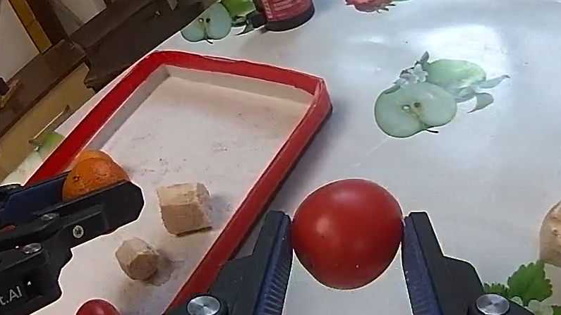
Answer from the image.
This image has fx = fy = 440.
Input: Is the claim 'the orange located at (94, 173) is not on the right side of the photo' correct?
Output: yes
Input: If the tomato located at (346, 232) had been mistakenly moved to exactly where the orange located at (94, 173) is, which way would it need to go back in the image, left or right?
Output: right
Input: Starting at the camera, which would the arm touch after the longer straight move, the orange located at (94, 173) or the tomato located at (346, 232)?
Output: the orange
